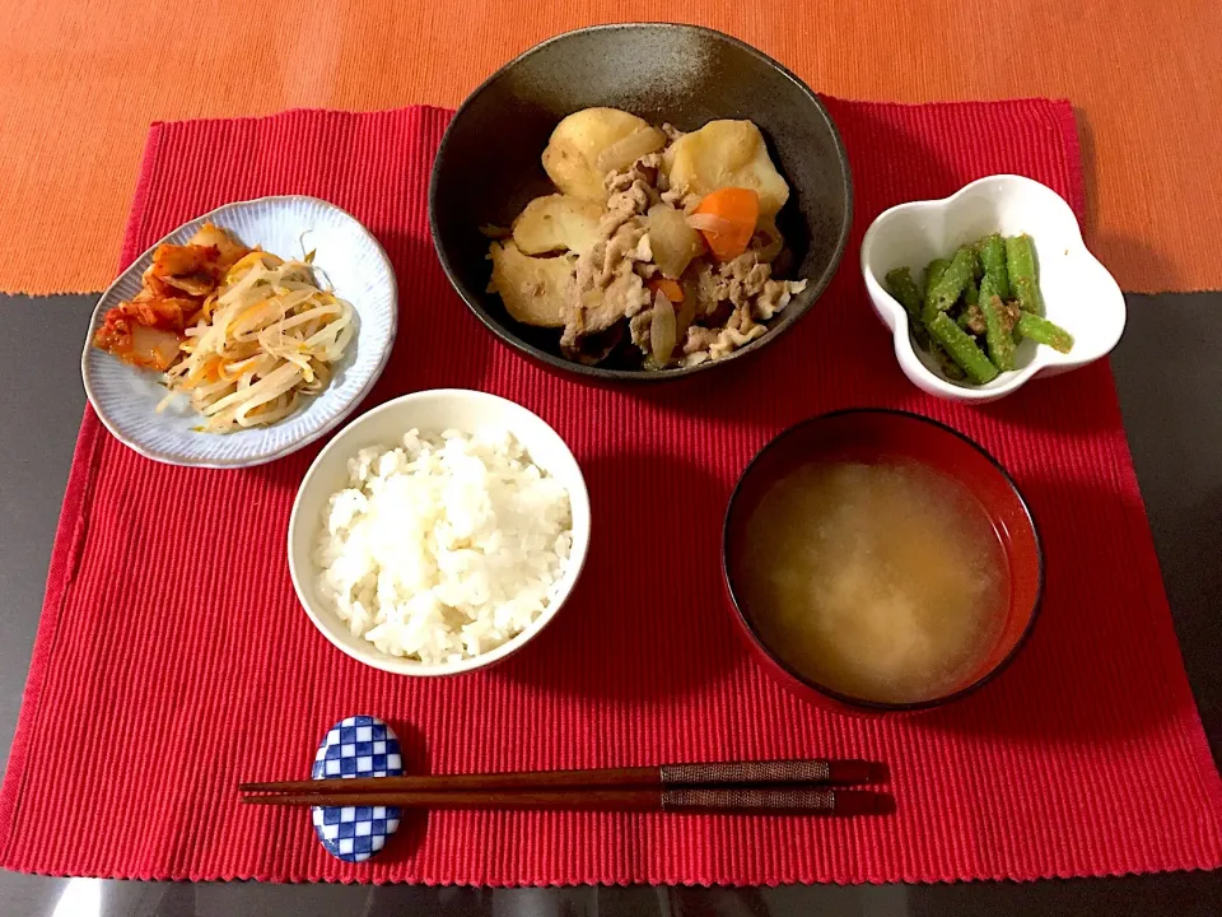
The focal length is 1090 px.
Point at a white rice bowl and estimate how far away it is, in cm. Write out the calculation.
Position in the image: (444, 544)
Edge pixels: (317, 585), (569, 503)
Span in pixels = sqrt((569 - 317)^2 + (585 - 503)^2) = 265 px
Real span: about 9.7 cm
Distance = focal length * real span / span in pixels = 1090 * 9.7 / 265 = 39.9 cm
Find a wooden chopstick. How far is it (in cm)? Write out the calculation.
Position in the image: (619, 801)
Edge pixels: (247, 796), (894, 801)
Span in pixels = sqrt((894 - 247)^2 + (801 - 796)^2) = 647 px
Real span: about 22.6 cm
Distance = focal length * real span / span in pixels = 1090 * 22.6 / 647 = 38.1 cm
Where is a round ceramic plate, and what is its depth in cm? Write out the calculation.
Position in the image: (315, 413)
Edge pixels: (119, 438), (381, 247)
Span in pixels = sqrt((381 - 119)^2 + (438 - 247)^2) = 324 px
Real span: about 13.3 cm
Distance = focal length * real span / span in pixels = 1090 * 13.3 / 324 = 44.7 cm
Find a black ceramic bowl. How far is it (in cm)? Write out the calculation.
Position in the image: (658, 96)
Edge pixels: (433, 176), (838, 134)
Span in pixels = sqrt((838 - 433)^2 + (176 - 134)^2) = 407 px
Real span: about 17.1 cm
Distance = focal length * real span / span in pixels = 1090 * 17.1 / 407 = 45.8 cm
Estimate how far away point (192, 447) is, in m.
0.434
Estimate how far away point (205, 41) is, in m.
0.570
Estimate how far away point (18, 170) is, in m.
0.542
